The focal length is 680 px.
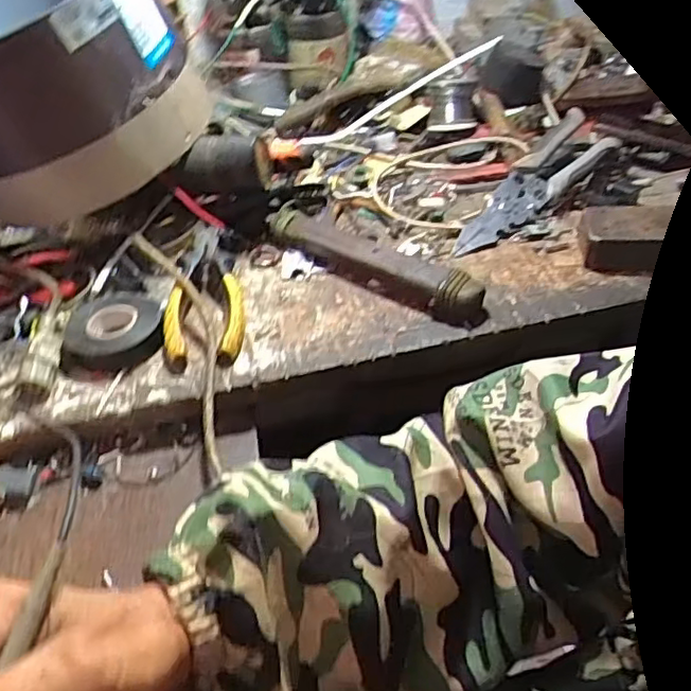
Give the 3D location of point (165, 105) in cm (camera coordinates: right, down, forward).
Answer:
(-14.5, -19.4, 54.6)

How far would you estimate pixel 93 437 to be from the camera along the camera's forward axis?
1.569 ft

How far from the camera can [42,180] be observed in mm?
524

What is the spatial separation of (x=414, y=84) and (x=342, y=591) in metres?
0.60

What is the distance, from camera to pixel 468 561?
413mm

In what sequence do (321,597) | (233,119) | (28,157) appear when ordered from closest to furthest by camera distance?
(321,597), (28,157), (233,119)

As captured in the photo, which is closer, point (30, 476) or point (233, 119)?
point (30, 476)

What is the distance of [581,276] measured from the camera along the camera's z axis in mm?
548

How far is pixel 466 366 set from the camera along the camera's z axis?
0.52 meters

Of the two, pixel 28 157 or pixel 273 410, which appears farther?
pixel 28 157

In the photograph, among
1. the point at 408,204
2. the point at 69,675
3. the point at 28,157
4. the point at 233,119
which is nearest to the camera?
the point at 69,675

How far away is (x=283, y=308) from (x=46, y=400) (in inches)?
7.47

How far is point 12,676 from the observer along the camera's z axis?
0.24 meters

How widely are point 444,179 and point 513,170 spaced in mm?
79

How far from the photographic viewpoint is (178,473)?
46.8 centimetres

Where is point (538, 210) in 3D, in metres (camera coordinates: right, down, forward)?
(0.175, -0.122, 0.611)

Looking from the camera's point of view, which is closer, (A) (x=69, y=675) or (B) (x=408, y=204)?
(A) (x=69, y=675)

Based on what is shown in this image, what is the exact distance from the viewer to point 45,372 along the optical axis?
484mm

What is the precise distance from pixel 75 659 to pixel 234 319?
0.30 meters

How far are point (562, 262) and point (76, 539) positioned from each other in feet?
1.39

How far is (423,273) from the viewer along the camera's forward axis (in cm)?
53.3

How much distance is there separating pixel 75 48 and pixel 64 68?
0.02 metres

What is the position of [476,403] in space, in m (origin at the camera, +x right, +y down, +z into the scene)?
(0.081, 0.036, 0.418)
